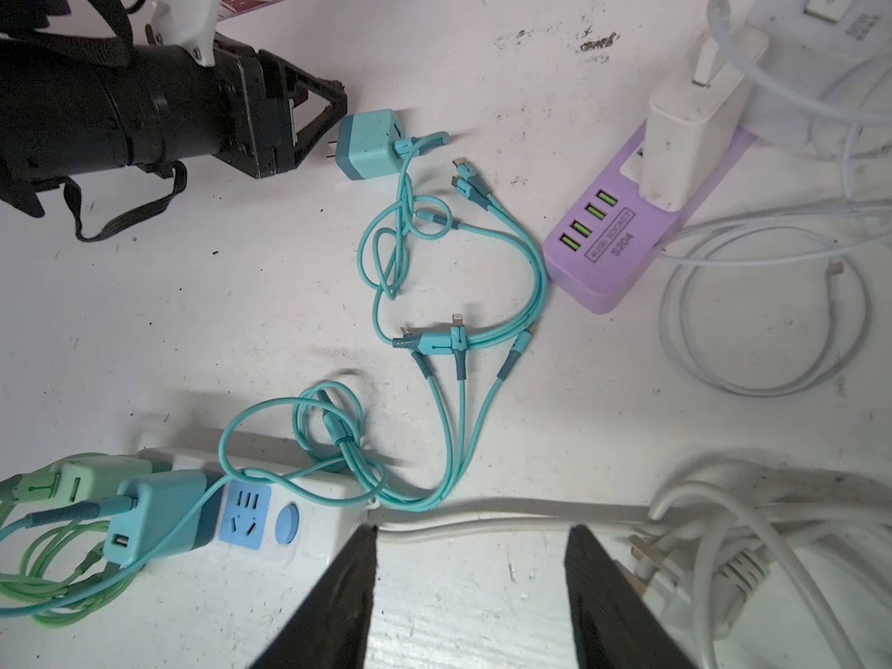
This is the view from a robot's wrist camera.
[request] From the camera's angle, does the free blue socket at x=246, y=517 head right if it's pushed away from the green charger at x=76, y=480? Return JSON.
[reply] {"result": "yes"}
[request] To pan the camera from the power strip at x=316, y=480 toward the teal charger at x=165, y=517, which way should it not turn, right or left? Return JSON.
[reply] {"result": "right"}
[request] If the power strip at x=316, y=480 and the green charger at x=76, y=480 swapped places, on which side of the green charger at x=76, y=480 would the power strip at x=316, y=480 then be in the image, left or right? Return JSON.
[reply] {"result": "left"}
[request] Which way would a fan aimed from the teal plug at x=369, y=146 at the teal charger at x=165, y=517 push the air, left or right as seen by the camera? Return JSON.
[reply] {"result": "left"}
